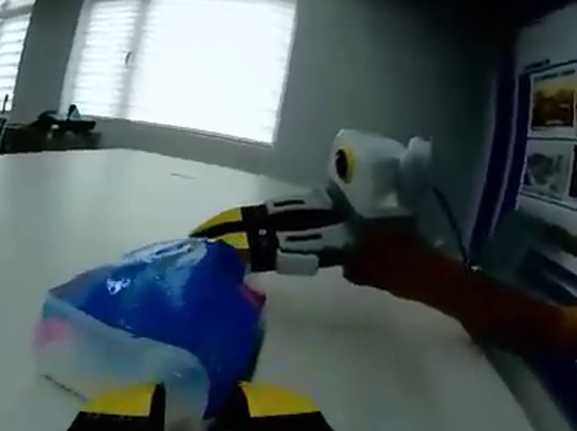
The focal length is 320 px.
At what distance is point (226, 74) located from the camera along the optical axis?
2.07m

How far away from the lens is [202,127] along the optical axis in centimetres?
214.2

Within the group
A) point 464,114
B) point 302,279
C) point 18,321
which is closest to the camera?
point 18,321

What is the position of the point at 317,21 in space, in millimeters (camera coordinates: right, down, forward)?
(281, -1328, 1939)

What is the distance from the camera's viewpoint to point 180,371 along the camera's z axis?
0.362 ft

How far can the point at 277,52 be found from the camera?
6.660 ft

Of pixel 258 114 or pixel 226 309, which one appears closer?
pixel 226 309

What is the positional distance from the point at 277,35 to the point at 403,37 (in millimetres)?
897

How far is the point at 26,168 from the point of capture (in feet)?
1.97

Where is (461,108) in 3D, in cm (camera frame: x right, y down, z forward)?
(128.7, -76.1, 198.0)

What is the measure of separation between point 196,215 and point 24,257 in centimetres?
32.5

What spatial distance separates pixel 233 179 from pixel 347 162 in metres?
0.97

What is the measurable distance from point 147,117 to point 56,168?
65.12 inches

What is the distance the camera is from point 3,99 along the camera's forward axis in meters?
2.11

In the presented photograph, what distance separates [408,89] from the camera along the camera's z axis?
198.6 cm

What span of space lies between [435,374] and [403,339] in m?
0.06

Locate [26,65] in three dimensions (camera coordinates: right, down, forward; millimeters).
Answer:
(-2293, -1500, 2002)

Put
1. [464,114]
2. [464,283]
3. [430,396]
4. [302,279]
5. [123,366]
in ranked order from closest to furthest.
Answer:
[123,366] < [430,396] < [464,283] < [302,279] < [464,114]

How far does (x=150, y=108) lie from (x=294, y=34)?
3.874 ft

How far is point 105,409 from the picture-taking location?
67 mm

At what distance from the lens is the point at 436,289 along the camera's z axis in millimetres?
265

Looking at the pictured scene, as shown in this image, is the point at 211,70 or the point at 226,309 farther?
the point at 211,70

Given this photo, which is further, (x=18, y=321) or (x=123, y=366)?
(x=18, y=321)
